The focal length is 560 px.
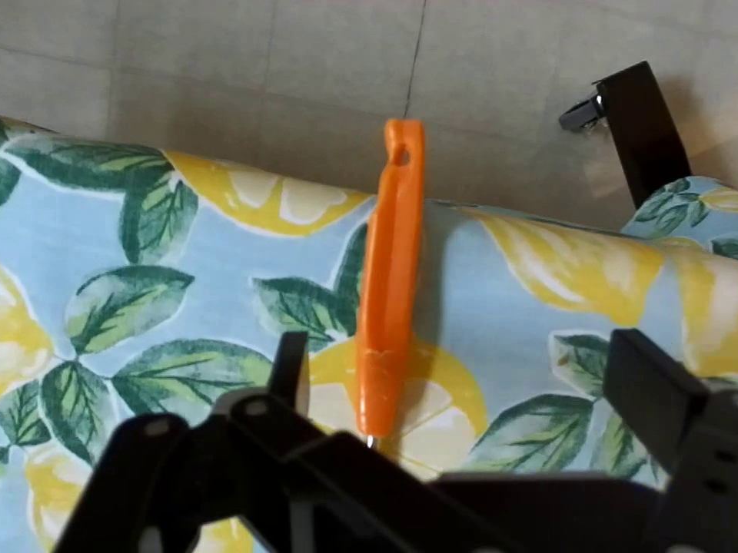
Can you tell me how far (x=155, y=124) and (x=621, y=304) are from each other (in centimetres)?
84.2

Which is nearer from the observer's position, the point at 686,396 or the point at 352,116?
the point at 686,396

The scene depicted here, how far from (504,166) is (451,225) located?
79.5 cm

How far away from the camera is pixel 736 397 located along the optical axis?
11.7cm

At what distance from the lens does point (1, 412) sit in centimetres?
18.2

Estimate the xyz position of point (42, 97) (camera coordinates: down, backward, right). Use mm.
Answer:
(-276, -859, -503)

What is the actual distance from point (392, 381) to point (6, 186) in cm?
13.5

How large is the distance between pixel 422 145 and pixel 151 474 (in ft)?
0.405

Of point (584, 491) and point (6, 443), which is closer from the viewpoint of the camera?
point (584, 491)

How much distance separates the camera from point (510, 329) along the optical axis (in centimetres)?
19.7

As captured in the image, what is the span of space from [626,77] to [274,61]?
0.525m

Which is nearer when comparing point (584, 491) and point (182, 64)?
point (584, 491)

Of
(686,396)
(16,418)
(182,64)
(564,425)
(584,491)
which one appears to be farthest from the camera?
(182,64)

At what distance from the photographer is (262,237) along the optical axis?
7.21 inches

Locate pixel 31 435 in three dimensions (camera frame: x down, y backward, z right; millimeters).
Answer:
(53, -184, -112)

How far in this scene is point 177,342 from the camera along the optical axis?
0.185 metres

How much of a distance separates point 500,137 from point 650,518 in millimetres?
920

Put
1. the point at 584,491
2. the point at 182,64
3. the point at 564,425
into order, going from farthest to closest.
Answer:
1. the point at 182,64
2. the point at 564,425
3. the point at 584,491

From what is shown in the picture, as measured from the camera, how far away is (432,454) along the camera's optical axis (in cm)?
20.1

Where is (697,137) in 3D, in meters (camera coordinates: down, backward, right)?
(-0.235, -0.969, 0.555)

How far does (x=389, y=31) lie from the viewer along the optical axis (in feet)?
2.954

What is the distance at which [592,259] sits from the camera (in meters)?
0.198

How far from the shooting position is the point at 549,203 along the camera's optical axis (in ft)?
3.143
